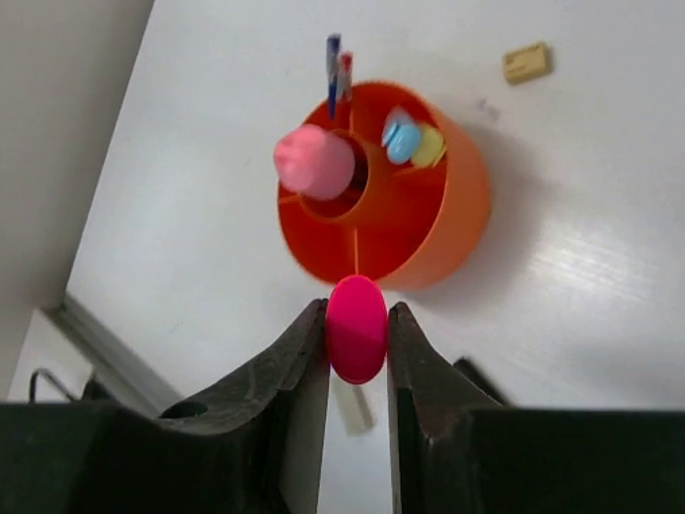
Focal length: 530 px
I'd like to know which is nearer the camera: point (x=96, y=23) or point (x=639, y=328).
point (x=639, y=328)
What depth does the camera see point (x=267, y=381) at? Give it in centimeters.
9.1
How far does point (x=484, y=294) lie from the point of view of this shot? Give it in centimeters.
40.1
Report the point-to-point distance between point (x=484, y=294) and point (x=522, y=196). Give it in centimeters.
8.0
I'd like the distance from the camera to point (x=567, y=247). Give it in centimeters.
36.6
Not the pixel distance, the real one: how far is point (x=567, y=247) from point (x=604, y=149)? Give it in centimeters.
7.4
